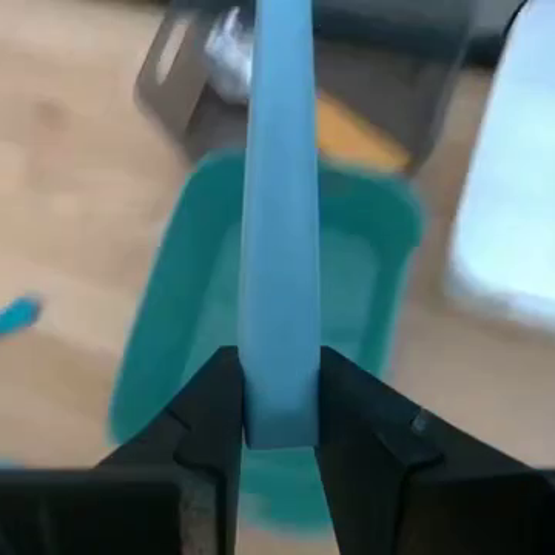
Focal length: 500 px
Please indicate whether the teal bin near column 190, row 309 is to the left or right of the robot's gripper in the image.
Left

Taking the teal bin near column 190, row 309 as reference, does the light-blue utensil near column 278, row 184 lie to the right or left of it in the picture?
Right

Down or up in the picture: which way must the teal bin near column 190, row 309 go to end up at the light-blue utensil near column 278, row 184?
Up

